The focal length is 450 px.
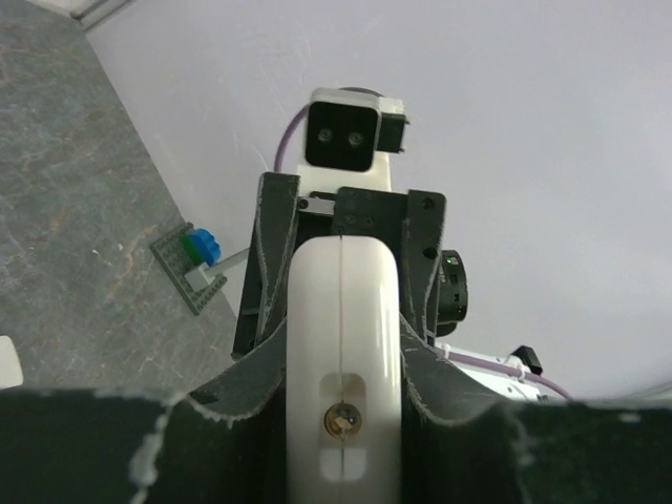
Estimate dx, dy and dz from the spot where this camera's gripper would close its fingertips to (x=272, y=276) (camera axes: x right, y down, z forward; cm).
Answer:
(-3.0, -0.9, 4.7)

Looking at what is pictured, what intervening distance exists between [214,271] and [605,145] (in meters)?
0.65

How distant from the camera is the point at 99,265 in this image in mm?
583

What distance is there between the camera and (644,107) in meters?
0.67

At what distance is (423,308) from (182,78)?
0.76 meters

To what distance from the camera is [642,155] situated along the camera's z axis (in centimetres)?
68.8

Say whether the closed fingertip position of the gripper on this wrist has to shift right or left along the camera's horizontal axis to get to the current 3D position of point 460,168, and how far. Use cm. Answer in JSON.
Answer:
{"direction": "right", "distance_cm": 20.5}

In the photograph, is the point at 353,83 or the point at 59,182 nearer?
the point at 59,182

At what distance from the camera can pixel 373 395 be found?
7.1 centimetres

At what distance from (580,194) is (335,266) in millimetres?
761

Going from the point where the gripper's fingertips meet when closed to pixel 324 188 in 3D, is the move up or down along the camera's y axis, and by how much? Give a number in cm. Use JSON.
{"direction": "up", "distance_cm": 5.7}

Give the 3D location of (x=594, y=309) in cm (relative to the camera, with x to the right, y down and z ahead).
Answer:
(44.2, 9.8, 75.2)

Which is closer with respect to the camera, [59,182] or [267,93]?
[59,182]

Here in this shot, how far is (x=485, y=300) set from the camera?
2.575 feet

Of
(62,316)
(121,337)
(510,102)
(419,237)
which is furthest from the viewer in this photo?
(510,102)

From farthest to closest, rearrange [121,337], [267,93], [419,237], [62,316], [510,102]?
[267,93], [510,102], [121,337], [62,316], [419,237]

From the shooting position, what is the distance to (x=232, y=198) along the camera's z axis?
83.0 cm

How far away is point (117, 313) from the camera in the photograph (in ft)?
1.89

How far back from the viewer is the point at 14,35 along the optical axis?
24.22 inches

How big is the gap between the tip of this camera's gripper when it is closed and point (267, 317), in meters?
0.04

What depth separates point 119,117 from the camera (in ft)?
2.48

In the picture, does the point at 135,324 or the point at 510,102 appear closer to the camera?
the point at 135,324

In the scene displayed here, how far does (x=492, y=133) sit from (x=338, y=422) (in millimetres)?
737

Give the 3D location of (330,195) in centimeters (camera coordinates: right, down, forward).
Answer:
(-0.3, -3.3, 26.5)

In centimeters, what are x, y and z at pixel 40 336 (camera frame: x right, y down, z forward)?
(-30.2, 8.7, 46.9)

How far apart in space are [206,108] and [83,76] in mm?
190

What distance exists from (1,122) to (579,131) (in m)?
0.79
